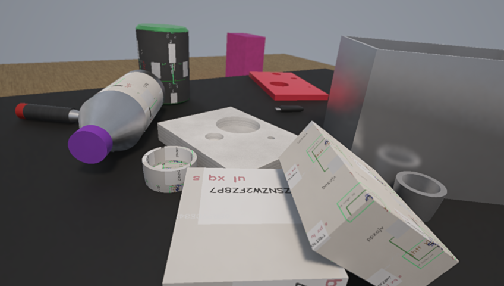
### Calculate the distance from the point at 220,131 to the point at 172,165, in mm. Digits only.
67

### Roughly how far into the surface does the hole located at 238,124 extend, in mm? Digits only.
12

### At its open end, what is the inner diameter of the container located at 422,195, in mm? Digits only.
28

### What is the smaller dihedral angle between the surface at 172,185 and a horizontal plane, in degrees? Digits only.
87

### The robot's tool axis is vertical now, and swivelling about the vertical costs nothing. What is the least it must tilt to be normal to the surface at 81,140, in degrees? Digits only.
90

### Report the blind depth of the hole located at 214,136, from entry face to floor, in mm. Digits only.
8

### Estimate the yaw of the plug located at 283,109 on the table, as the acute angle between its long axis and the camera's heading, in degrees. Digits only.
73

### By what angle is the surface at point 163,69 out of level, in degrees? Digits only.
90

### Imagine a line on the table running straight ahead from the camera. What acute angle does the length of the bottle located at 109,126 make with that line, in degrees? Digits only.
6

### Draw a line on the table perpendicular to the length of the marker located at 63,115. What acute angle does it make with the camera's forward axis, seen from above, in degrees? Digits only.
4

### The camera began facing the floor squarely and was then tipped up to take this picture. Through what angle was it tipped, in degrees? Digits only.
64

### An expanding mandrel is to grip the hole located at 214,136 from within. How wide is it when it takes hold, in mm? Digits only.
20

